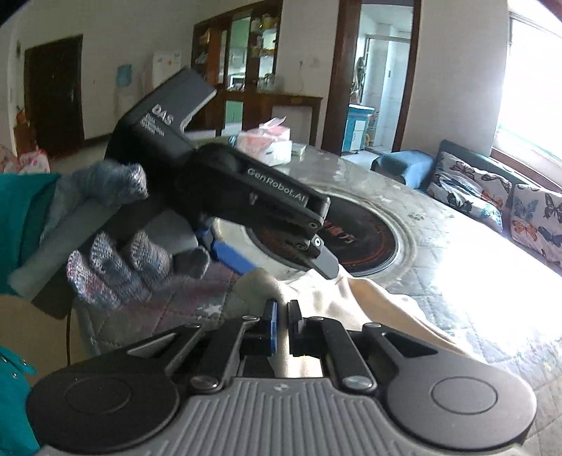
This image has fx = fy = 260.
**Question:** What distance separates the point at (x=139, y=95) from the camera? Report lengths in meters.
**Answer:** 3.409 meters.

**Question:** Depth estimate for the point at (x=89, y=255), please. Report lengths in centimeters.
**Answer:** 10.9 centimeters.

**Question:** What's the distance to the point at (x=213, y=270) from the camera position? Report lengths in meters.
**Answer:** 0.276 meters.

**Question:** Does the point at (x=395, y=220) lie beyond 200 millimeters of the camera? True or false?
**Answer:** True.

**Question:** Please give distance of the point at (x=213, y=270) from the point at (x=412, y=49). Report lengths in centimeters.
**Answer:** 230.3 centimeters.

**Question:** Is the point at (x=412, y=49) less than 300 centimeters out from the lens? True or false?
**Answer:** True.

